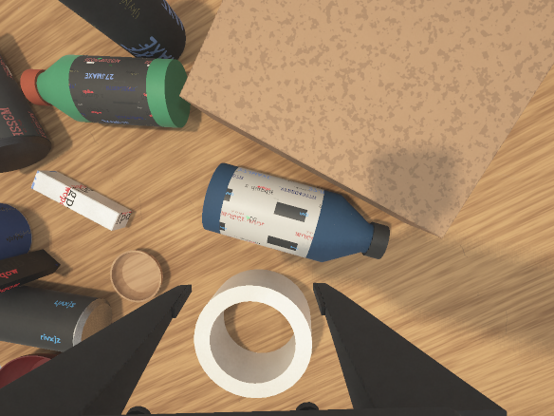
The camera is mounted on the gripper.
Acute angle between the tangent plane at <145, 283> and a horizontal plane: 0°
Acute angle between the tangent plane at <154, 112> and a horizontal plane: 46°
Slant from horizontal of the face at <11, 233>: 90°
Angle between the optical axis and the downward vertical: 7°
